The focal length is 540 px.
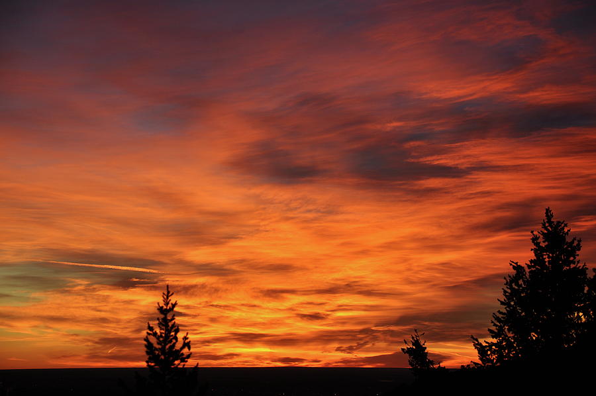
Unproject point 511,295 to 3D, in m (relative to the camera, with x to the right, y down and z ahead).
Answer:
(18.12, 8.29, 45.44)

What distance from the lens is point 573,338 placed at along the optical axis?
41.1 m

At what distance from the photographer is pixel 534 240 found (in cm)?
4484

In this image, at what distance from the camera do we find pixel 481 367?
46.9 metres

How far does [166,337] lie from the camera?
47781 millimetres

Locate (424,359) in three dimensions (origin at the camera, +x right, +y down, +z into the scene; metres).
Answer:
(15.84, 20.25, 67.25)

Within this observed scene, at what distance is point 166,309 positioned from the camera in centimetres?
4822

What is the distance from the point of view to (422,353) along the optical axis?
67188 millimetres

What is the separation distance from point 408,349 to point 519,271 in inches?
988

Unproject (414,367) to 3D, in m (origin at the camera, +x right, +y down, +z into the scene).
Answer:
(14.65, 21.29, 67.12)

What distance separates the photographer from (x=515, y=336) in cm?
4503

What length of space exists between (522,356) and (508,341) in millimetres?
2077

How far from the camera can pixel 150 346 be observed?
4809 centimetres

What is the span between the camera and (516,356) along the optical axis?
44469 mm

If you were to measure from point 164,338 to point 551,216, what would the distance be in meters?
34.9
